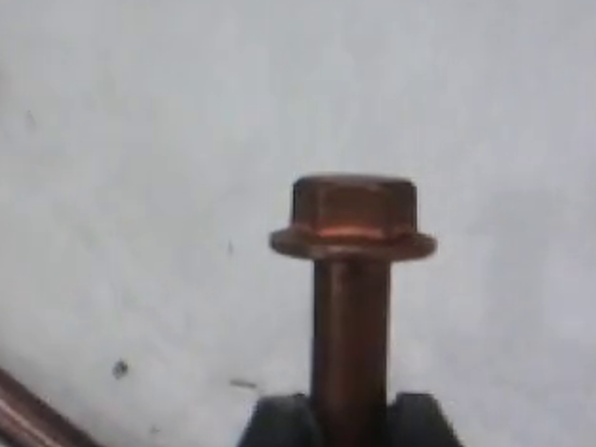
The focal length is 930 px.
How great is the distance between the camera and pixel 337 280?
0.336 feet

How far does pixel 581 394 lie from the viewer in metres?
0.176

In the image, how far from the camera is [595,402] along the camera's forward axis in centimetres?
17.6

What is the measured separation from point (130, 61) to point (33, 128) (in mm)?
22

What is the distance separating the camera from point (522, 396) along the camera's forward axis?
0.176 metres

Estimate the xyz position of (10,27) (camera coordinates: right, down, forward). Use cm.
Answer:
(-5.4, -3.7, 17.8)

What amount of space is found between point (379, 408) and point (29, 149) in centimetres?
10.1

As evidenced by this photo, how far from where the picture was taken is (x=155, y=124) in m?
0.178

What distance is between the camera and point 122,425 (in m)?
0.176

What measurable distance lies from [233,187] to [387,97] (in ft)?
0.112

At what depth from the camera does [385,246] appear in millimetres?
100

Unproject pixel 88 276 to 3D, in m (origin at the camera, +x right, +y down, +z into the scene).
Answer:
(-0.039, 0.010, 0.177)

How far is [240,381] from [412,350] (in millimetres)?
33

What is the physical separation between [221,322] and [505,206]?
5.8 cm

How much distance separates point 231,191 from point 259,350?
0.031 metres

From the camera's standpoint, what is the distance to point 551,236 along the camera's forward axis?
177 mm

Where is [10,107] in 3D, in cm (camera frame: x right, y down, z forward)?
(-5.4, -2.2, 17.8)

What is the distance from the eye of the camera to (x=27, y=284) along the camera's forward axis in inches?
6.98
